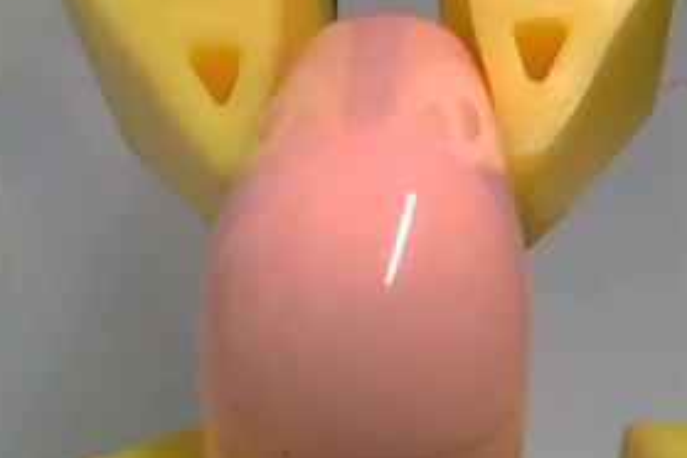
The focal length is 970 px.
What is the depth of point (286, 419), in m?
0.065
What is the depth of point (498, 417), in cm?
6.9
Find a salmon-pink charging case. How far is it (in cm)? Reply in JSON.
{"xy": [363, 313], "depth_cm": 6.4}
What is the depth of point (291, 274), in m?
0.066
